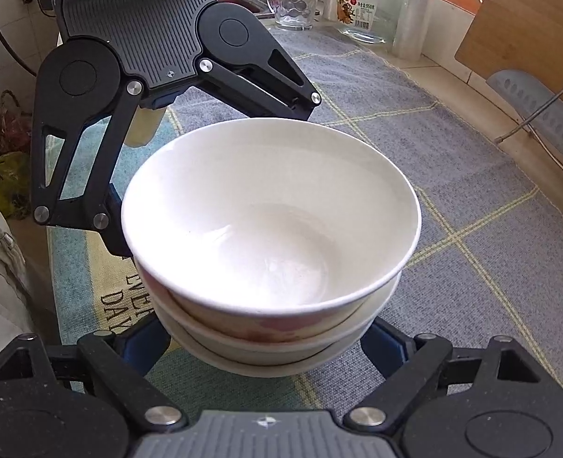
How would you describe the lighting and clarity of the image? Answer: The scene is well lit, and the main objects in the foreground are clearly visible.
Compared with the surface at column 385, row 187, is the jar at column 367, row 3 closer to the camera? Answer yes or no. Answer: no
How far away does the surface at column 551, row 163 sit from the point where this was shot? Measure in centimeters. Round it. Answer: around 33 cm
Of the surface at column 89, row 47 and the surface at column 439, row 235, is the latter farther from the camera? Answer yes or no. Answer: yes
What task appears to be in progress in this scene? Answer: Two grippers appear to be handling a stack of bowls above a cloth-covered surface.
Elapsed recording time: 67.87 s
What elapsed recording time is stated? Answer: The stated elapsed recording time is 67.87 seconds.
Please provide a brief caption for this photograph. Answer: Robotic grippers with stacked white bowls
